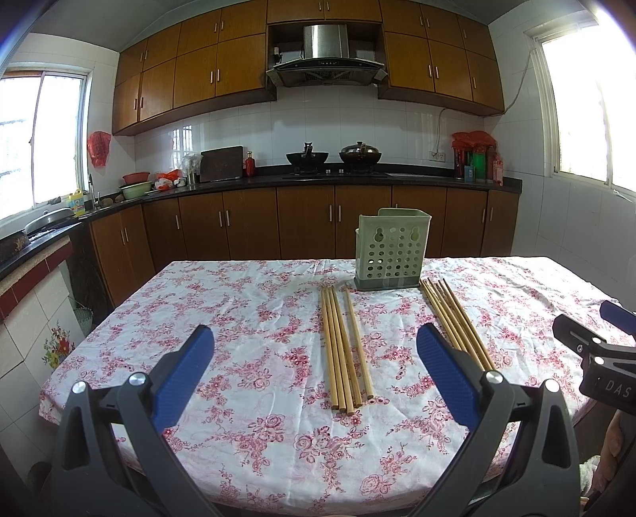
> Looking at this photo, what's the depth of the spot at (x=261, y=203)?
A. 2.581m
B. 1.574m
B. 1.574m
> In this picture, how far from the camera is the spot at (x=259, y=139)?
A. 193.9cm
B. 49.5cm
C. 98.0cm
A. 193.9cm
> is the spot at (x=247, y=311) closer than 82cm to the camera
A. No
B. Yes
B. Yes
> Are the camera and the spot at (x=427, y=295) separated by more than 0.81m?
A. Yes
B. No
B. No
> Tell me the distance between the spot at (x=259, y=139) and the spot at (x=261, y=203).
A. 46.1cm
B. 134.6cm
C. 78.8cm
C. 78.8cm
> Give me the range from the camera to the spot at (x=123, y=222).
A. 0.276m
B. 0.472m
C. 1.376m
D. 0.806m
C. 1.376m
